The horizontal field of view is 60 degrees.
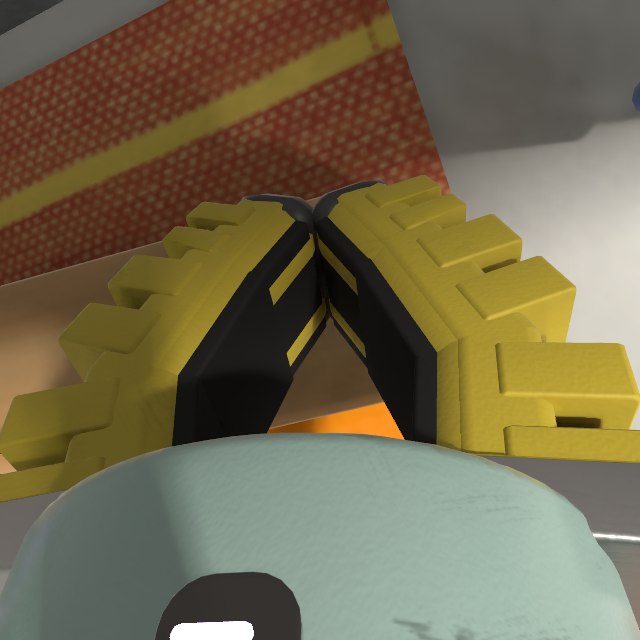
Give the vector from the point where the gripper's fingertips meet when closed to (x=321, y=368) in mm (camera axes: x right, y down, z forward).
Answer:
(0, 23, 40)

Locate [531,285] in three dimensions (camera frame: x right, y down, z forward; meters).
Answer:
(0.031, -0.005, 0.081)

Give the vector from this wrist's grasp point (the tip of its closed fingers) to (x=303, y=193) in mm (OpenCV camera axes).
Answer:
(-6, -36, 79)

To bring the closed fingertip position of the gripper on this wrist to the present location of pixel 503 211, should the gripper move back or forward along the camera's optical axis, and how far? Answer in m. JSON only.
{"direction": "forward", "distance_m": 0.065}

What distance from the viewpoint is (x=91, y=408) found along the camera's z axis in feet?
0.249

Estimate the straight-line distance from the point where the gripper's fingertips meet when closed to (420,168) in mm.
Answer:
87

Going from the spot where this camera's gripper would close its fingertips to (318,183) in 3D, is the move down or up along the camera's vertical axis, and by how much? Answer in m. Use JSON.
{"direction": "up", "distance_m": 0.039}

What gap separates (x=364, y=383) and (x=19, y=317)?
115mm

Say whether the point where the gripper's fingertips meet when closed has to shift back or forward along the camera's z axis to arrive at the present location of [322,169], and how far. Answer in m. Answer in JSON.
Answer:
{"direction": "forward", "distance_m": 0.077}

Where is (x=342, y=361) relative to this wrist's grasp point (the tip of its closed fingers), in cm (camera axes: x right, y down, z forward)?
(0.6, 2.1, 3.8)

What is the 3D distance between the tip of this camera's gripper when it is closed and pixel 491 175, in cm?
9.4

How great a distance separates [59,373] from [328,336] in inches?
3.55

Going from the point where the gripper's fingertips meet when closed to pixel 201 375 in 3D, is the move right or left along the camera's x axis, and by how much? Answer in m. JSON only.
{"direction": "left", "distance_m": 0.018}

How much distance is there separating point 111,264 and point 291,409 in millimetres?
71

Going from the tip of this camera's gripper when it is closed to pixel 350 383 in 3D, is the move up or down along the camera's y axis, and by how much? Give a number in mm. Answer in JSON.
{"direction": "down", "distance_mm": 27}

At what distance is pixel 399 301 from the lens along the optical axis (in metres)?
0.087

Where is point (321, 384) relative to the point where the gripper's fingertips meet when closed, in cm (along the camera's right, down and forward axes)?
(0.0, 2.7, 4.0)

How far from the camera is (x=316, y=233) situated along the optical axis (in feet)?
0.367

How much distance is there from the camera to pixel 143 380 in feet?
0.260

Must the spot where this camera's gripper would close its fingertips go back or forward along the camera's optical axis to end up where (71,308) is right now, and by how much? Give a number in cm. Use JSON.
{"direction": "forward", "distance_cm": 5.8}
